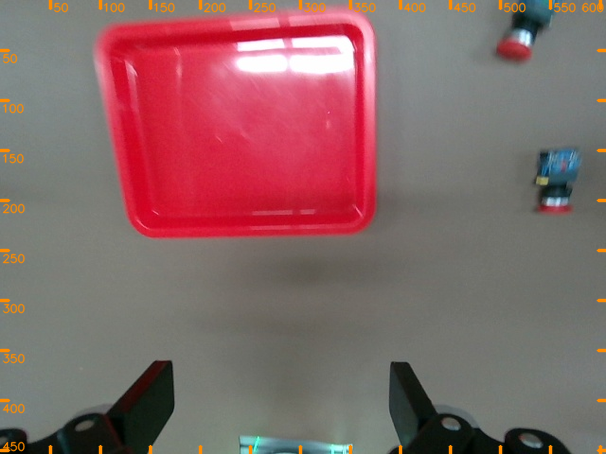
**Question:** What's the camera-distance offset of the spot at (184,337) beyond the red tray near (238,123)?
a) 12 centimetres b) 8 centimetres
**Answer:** a)

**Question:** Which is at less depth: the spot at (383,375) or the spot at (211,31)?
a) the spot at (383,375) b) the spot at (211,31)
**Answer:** b)

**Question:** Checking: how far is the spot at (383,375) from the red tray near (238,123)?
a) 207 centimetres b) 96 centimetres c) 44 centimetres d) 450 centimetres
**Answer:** c)

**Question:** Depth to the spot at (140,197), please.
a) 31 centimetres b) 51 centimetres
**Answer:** b)

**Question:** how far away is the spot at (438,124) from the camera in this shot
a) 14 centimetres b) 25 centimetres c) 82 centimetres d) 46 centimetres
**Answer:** d)

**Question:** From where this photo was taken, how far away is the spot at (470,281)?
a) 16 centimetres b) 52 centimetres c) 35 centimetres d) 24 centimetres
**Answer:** b)

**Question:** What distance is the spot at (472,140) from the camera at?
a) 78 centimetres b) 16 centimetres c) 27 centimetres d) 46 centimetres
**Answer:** d)

